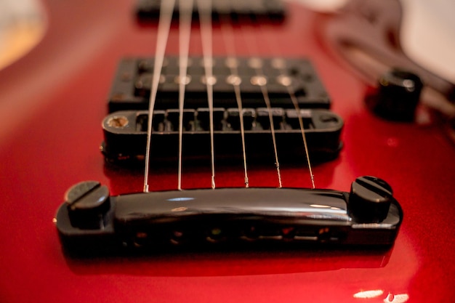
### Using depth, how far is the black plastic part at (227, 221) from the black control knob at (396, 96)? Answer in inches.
around 3.8 inches

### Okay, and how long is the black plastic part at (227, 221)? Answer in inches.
around 3.9 inches

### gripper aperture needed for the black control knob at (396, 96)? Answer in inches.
around 0.7 inches

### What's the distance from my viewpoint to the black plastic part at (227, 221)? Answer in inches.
around 6.7 inches

